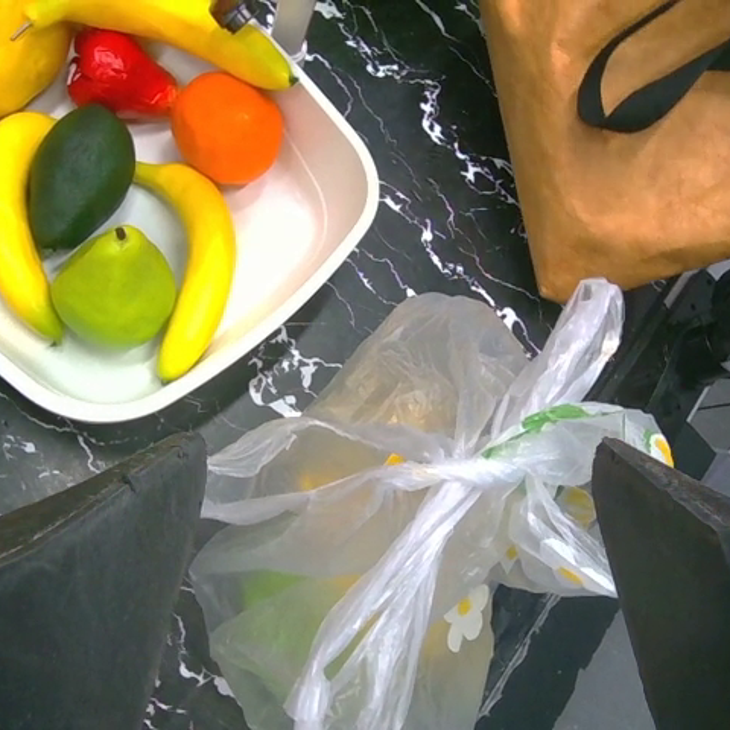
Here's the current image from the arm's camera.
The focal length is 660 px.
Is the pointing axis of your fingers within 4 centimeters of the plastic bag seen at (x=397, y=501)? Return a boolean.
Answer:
false
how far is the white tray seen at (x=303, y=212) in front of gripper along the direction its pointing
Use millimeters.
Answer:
340 millimeters
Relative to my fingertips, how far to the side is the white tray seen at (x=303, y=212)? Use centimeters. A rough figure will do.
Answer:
left 8 centimeters
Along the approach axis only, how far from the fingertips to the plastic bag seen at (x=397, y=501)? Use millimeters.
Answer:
37 millimeters
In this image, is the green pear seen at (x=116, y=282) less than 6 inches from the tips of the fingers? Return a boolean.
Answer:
false
